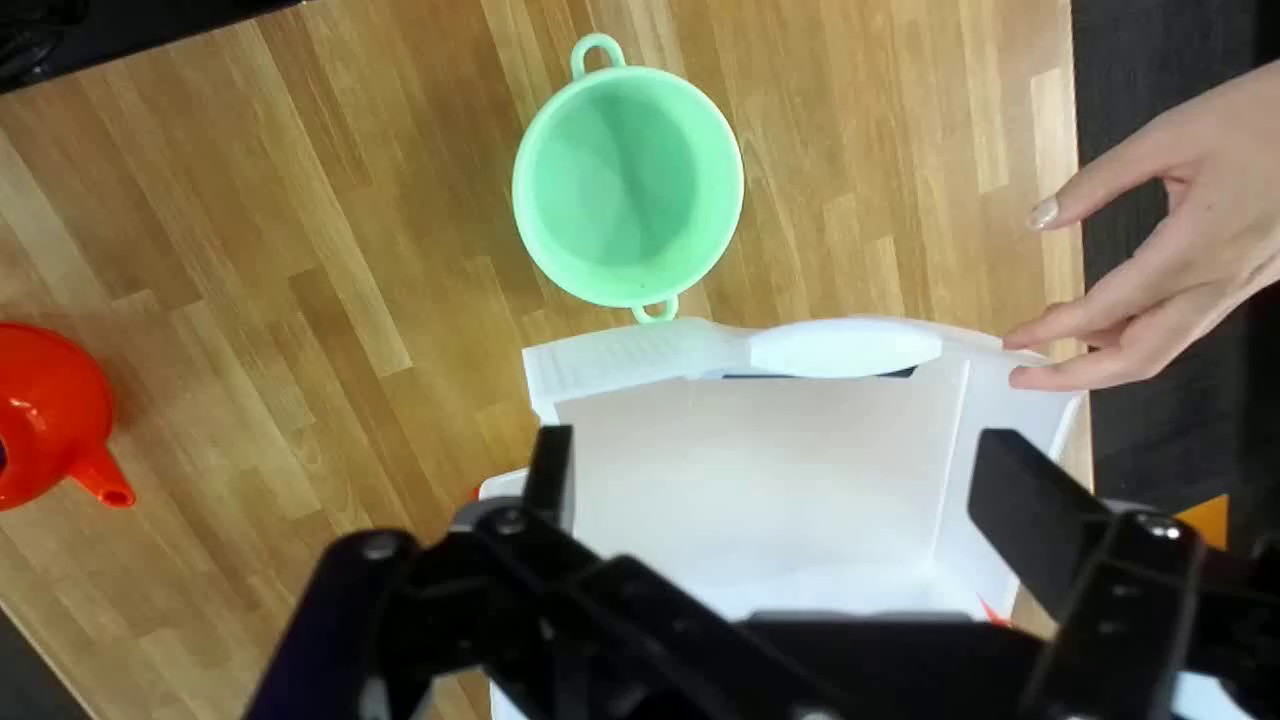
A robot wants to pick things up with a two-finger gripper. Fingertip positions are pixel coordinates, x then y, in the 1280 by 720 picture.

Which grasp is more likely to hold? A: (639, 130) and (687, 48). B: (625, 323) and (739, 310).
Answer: A

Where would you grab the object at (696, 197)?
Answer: [[558, 295], [611, 202]]

